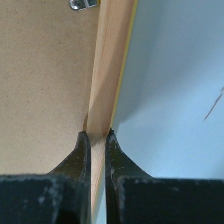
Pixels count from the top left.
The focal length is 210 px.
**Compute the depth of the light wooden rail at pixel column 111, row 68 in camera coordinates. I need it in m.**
0.122m

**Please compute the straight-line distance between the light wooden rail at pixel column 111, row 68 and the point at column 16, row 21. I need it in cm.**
6.6cm

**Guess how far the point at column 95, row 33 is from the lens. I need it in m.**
0.121m

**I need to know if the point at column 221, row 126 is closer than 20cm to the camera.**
yes

